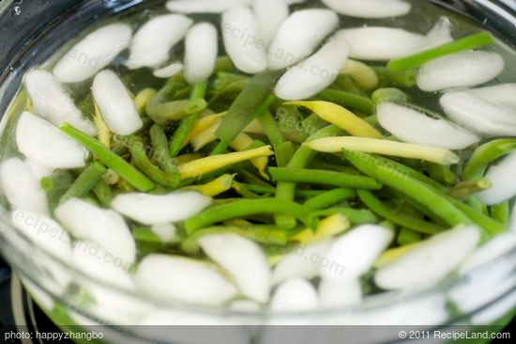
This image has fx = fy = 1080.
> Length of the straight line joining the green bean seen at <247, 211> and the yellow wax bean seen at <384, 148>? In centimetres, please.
around 8.4 centimetres
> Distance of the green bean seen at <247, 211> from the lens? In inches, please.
around 21.6 inches
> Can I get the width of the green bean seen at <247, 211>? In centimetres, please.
around 0.8 centimetres
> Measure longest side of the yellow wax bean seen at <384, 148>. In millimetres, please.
around 84 millimetres
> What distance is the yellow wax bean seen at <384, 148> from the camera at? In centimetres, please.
around 57.5 centimetres
